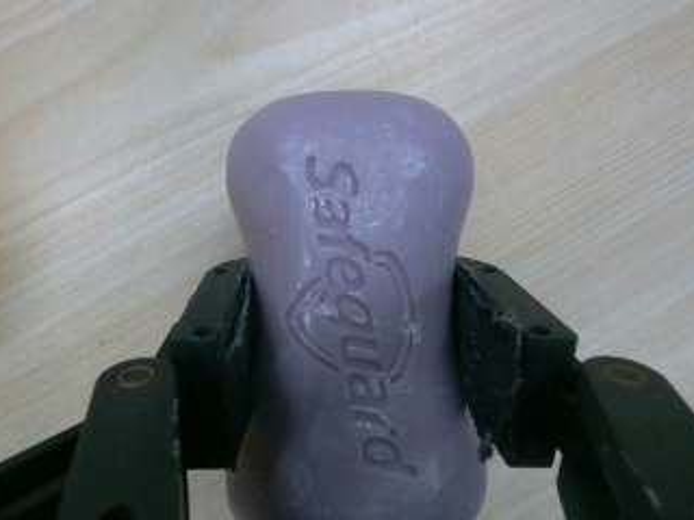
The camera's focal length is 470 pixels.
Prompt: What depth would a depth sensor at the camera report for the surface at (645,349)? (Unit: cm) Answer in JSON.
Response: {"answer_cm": 15.6}

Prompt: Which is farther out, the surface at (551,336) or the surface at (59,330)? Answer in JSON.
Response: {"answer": "surface at (59,330)"}

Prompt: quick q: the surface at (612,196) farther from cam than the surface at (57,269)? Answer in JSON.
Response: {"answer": true}

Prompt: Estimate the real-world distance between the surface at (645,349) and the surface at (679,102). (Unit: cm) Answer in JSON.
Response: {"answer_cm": 8.0}

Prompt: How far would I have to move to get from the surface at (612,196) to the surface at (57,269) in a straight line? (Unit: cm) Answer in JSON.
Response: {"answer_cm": 17.0}

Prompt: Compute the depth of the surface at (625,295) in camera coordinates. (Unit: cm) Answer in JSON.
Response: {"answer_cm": 15.5}

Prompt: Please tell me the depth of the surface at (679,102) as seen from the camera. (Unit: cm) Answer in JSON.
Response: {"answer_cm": 15.8}

